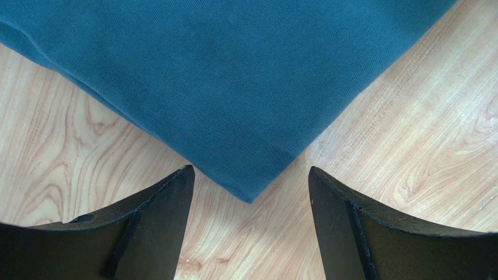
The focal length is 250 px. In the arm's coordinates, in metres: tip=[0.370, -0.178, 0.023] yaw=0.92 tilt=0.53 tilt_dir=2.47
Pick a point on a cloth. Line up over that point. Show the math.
Cloth: at (232, 75)
Where the gripper would land: (251, 174)
Offset right in the picture ~ -0.010 m
Offset up in the picture ~ 0.056 m
Picture right, in the arm's axes = (cos(yaw), sin(yaw)) = (cos(0.92), sin(0.92)) = (0.606, 0.796)
Picture up, in the arm's axes = (-sin(yaw), cos(yaw)) = (-0.796, 0.606)
Move = offset right * picture right + offset up * picture up = -0.010 * (0.606, 0.796) + 0.056 * (-0.796, 0.606) = (-0.051, 0.026) m
Target = tip + move = (0.370, -0.178) + (-0.051, 0.026) = (0.319, -0.152) m
Length of the move = sqrt((-0.051)**2 + 0.026**2) = 0.057 m
Lined up already (within 0.02 m)? 0.057 >= 0.02, so no
